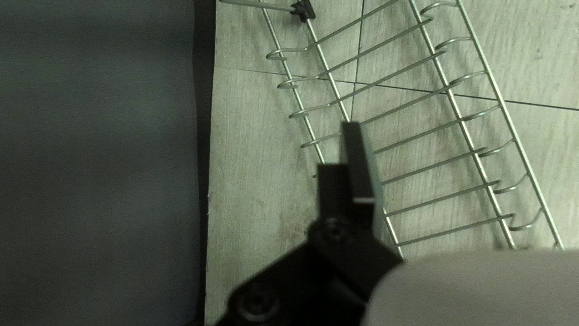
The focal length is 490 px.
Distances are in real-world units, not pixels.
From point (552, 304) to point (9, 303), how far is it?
0.425 meters

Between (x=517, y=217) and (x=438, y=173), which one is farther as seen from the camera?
(x=438, y=173)

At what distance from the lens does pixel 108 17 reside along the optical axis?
447 millimetres

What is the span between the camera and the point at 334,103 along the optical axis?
0.428 m

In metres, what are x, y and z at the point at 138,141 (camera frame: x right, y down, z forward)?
(-0.147, -0.022, 0.485)

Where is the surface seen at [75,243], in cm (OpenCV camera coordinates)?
(-18.8, 7.0, 44.0)

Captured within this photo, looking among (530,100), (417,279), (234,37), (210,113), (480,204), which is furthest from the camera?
(210,113)

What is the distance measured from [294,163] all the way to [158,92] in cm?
16.0

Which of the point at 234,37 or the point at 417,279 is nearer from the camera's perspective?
the point at 417,279

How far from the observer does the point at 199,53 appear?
503 mm

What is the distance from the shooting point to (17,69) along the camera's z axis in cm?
38.5

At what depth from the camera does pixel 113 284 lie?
1.569ft

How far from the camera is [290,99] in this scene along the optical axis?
0.451 metres

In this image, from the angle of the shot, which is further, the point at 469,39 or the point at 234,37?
the point at 234,37

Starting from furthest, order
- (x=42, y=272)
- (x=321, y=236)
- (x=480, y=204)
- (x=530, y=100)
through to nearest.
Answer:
1. (x=42, y=272)
2. (x=480, y=204)
3. (x=530, y=100)
4. (x=321, y=236)

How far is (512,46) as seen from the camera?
13.70 inches

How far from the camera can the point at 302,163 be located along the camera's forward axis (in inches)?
18.01

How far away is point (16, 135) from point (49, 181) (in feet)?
0.154

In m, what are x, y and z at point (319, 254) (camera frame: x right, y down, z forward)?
(0.006, 0.019, 0.102)

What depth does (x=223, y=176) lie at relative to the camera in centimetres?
51.2

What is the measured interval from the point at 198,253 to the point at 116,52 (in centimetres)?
23.7

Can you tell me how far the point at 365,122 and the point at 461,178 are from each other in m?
0.090

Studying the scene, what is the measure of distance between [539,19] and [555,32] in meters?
0.014
